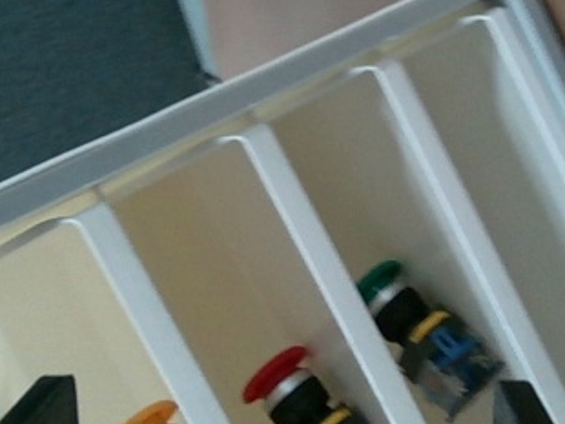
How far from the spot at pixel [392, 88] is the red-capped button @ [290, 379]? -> roughly 14.5 centimetres
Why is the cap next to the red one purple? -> It isn't purple; the caps beside the red one are green and orange.
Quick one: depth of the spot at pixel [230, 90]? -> roughly 25.6 centimetres
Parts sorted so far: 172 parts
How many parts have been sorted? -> 172 parts
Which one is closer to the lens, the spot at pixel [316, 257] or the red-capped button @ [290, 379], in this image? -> the spot at pixel [316, 257]
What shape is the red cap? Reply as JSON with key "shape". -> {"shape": "round"}
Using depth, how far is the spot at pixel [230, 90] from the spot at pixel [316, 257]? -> roughly 7.1 centimetres
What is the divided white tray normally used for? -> It is used to keep small parts sorted in separate compartments.
